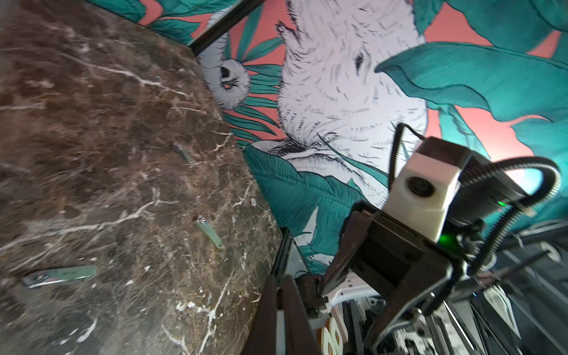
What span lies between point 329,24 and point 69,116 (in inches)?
26.15

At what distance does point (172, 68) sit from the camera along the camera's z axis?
0.540m

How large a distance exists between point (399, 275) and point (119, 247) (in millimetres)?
346

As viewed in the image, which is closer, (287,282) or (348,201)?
(287,282)

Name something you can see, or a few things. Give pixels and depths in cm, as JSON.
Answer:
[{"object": "marble", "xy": [61, 275], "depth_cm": 21.7}]

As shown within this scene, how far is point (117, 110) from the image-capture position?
1.151 feet

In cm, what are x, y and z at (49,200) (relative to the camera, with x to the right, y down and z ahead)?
(-27.0, 3.1, 23.3)

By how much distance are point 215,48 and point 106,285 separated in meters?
0.723

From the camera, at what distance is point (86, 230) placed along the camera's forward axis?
0.253 meters

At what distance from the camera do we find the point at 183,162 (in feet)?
1.471

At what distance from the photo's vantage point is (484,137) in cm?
57.6

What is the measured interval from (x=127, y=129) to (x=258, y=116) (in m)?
0.453

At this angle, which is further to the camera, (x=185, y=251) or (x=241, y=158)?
(x=241, y=158)

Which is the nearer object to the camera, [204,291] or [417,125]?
[204,291]

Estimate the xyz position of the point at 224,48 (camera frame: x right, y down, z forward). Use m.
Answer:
(-0.194, -0.415, 0.710)

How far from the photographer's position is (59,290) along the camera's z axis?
0.215m

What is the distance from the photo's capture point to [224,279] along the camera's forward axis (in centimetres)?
43.1

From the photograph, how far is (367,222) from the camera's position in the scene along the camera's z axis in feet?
0.570
